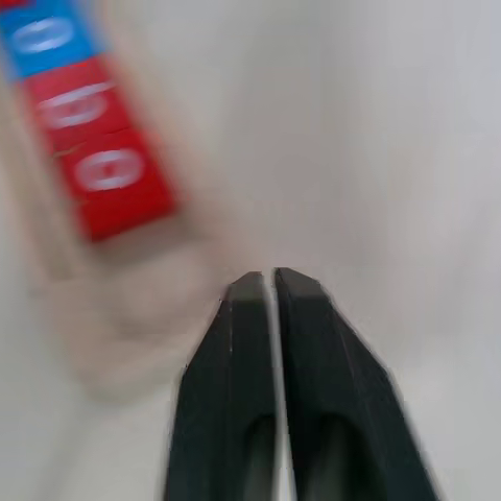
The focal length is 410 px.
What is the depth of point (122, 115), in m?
0.130
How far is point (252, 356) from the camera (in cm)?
6.5
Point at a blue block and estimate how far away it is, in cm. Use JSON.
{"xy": [46, 36], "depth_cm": 13.5}
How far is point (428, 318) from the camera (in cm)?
13.7
